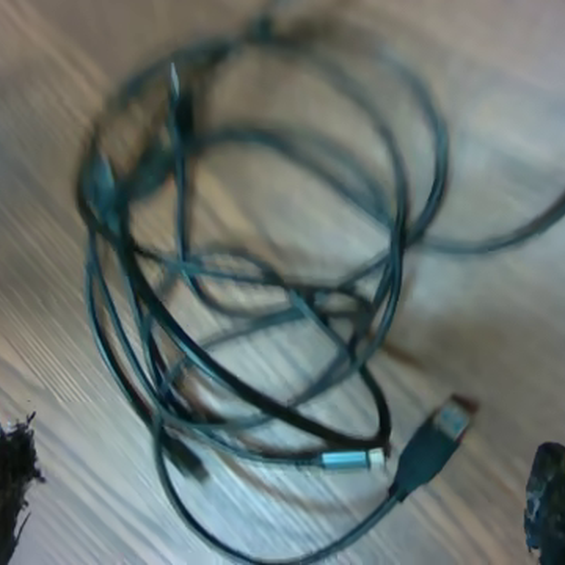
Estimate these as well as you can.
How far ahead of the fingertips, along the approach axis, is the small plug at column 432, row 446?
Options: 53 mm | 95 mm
95 mm
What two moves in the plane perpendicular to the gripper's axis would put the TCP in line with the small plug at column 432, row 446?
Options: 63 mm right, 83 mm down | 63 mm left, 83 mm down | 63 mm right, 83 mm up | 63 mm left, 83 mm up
63 mm right, 83 mm down
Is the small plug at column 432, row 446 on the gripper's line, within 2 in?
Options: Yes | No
No
